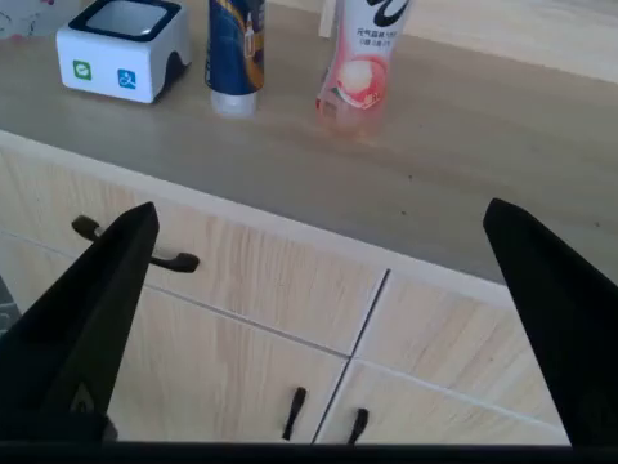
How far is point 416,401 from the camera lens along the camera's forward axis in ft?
1.538

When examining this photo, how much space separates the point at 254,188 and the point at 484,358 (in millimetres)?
254

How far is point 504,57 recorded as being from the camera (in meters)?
0.655

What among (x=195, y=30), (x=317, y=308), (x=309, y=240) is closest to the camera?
(x=309, y=240)

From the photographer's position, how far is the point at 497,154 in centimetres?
45.6

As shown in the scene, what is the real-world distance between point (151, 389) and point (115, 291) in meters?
0.697

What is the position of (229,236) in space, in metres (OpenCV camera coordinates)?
(-0.068, 0.004, 0.363)

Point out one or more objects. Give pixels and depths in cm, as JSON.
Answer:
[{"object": "drawer fronts", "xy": [232, 335], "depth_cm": 47.8}]

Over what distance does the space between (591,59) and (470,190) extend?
41.9 centimetres

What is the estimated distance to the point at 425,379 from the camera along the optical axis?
0.435m

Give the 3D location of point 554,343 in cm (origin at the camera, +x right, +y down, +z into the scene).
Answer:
(5.3, 2.4, 9.4)

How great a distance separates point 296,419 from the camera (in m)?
0.585

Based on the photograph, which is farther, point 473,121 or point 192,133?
point 473,121

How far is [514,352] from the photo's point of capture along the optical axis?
0.365 meters

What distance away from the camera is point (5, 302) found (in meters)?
1.302

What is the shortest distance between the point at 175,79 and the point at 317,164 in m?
0.200

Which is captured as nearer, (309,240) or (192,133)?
(309,240)

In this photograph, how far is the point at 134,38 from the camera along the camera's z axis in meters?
0.398
